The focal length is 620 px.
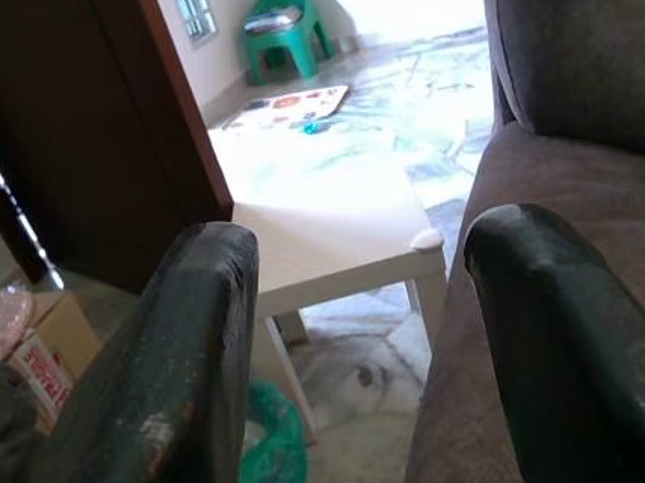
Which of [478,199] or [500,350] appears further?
[478,199]

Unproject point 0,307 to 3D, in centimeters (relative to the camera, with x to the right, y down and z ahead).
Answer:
(-47.0, 9.5, 90.6)

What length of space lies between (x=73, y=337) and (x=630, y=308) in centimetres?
97.3

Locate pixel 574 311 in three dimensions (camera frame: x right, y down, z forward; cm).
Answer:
(2.8, 0.8, 6.9)

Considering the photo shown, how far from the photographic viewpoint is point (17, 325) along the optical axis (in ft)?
2.88

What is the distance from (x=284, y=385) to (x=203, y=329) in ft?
3.20

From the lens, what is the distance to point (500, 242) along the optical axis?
95 millimetres

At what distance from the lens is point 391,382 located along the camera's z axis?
1.17 metres

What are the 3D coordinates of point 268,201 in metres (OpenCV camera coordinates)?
(-0.101, -0.077, 1.159)

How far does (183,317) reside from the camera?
68mm

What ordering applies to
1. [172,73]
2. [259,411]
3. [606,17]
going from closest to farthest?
[606,17] < [259,411] < [172,73]

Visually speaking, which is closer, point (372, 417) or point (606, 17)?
point (606, 17)

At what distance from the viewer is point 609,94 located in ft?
1.88

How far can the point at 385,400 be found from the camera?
113.7cm

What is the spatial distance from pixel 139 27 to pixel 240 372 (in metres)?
1.05

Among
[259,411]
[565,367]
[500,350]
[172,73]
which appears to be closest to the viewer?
[565,367]

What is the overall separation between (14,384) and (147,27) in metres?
0.66

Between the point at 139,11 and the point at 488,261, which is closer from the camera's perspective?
the point at 488,261

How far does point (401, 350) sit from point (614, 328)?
3.918 feet

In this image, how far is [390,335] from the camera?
1.28 m

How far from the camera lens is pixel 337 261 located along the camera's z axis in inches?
36.66

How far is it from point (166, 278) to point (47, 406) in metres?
0.92

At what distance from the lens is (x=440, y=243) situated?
90.0cm
